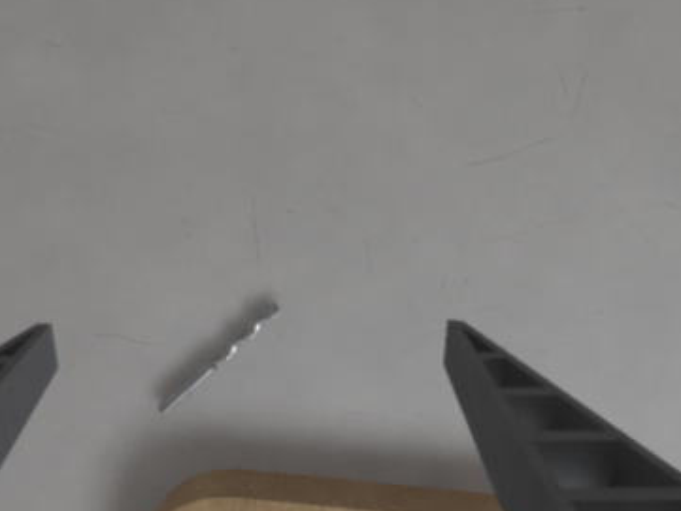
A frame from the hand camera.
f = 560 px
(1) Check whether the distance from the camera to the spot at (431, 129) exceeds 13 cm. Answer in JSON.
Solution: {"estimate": true}
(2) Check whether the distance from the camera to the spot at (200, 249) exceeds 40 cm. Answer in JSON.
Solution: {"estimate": false}
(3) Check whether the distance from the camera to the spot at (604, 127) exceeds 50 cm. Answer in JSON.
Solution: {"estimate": false}
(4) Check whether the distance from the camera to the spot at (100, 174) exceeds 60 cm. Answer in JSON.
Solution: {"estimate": false}
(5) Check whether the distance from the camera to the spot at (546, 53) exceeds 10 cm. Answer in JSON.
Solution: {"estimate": true}
